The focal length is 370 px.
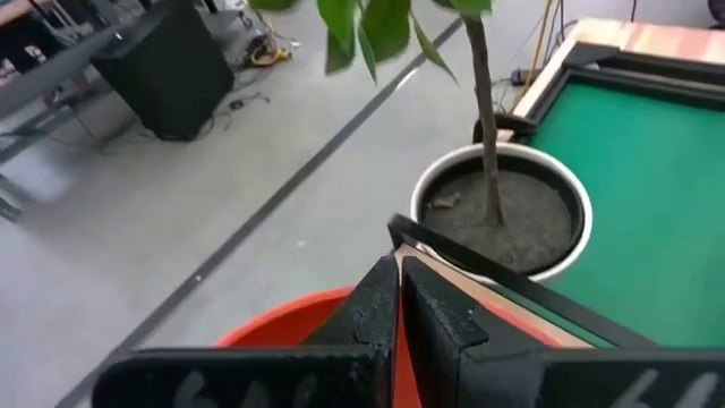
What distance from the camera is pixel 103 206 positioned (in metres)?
1.964

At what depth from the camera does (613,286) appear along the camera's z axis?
0.356 metres

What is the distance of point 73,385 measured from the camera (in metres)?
1.372

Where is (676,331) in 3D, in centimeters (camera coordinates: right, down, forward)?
(27.6, 11.0, 32.2)

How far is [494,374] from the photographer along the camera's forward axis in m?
0.046

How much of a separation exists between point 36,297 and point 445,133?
205.0cm

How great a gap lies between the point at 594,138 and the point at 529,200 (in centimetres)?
24.6

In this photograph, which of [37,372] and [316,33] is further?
[316,33]

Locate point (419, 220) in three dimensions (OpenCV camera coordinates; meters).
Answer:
(0.044, 0.010, 0.300)

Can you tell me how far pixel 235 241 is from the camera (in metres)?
1.619

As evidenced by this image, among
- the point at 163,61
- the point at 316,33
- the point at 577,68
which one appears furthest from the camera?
the point at 316,33

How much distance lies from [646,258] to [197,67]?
7.638 feet

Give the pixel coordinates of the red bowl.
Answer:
(283, 323)

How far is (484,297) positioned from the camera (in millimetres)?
232

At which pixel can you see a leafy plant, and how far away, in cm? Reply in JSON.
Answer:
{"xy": [497, 215], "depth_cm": 28.6}

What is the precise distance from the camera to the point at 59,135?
2300 millimetres

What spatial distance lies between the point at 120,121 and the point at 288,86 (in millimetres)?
1151

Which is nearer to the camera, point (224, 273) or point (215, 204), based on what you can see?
point (224, 273)

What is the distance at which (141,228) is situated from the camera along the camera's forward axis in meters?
1.802
